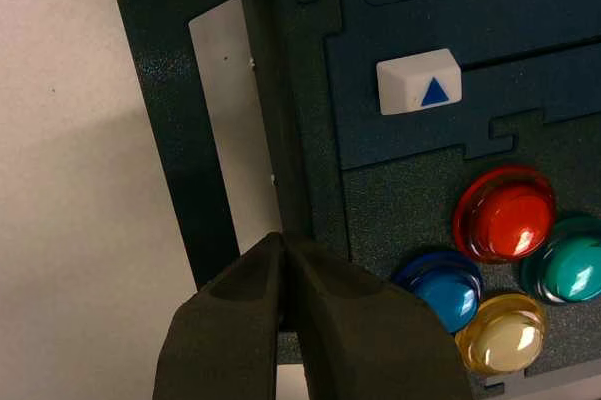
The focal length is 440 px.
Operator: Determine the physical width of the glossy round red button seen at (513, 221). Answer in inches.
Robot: Probably around 1 in.
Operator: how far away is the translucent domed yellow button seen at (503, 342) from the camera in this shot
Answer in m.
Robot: Roughly 0.14 m from the viewpoint.
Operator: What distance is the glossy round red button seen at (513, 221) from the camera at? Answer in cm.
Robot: About 12 cm from the camera.
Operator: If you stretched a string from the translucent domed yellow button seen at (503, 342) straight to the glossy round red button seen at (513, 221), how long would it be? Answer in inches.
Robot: The distance is about 2 in.
